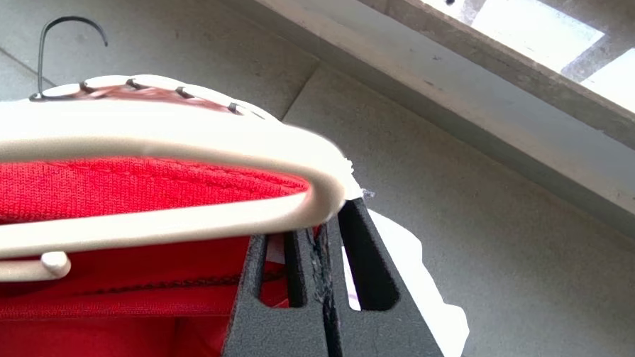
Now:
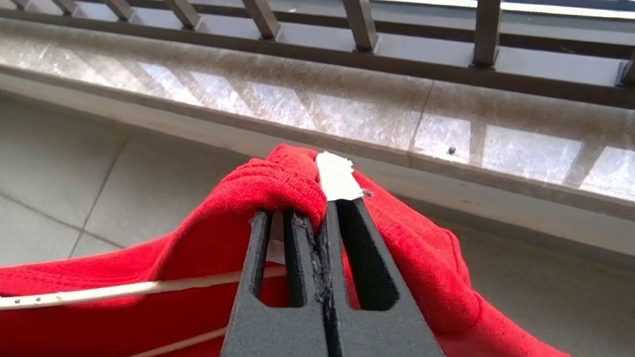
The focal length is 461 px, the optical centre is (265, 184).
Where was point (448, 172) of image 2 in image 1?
[434, 31]
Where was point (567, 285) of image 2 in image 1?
[500, 202]
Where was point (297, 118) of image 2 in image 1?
out of view
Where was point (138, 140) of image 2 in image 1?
out of view
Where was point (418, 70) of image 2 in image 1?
out of view
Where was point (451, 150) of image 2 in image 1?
out of view
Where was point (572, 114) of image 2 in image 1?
out of view
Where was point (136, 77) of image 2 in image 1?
out of view
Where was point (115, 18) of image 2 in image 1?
out of view
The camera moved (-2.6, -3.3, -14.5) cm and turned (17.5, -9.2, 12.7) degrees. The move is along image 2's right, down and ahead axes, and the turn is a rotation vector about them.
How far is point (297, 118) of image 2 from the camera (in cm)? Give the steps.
Same point in image 1: out of view, so can't triangulate
Depth by eye ≈ 60.0 cm
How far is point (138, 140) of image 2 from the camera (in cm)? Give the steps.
Same point in image 1: out of view, so can't triangulate
Depth by eye ≈ 107.3 cm
